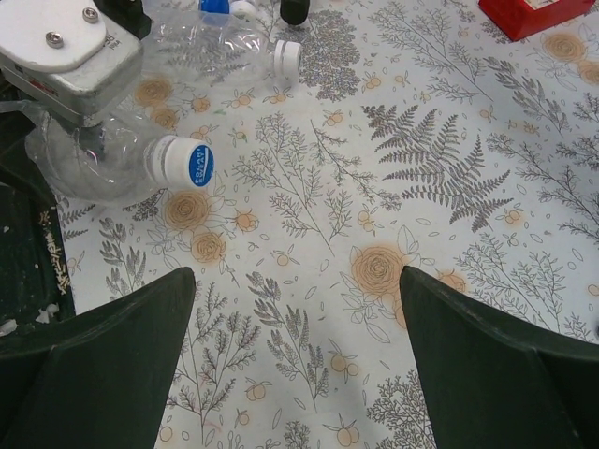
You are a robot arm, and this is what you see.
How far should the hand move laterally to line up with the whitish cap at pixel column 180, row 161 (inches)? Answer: left 2.6 in
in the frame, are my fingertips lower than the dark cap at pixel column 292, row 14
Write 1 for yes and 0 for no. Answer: 1
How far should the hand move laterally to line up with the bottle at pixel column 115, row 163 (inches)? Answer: left 4.2 in
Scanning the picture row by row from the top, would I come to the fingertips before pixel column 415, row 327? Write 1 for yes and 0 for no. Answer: 1
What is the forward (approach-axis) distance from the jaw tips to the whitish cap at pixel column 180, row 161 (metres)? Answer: 0.077 m
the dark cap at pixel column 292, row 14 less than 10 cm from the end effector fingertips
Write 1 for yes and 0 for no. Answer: 0
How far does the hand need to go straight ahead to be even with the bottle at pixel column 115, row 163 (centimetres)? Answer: 8.3 cm
